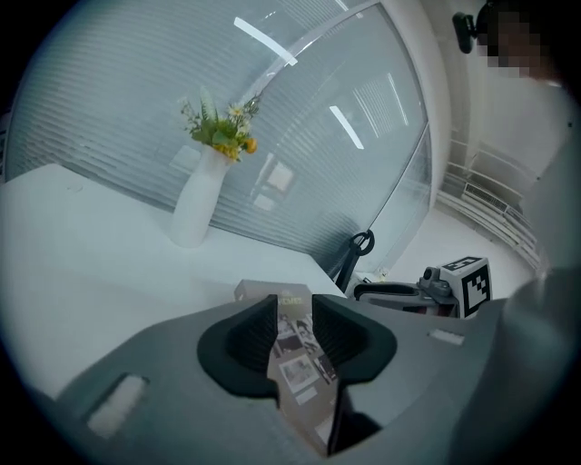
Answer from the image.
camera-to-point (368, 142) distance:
59 centimetres.
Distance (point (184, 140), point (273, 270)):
49 centimetres.
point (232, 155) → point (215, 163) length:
4 centimetres.
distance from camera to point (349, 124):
50 centimetres.
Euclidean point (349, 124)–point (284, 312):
73 centimetres.
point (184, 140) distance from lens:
29 centimetres.
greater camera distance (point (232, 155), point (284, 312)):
Point (232, 155).
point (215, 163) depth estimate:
24 centimetres.
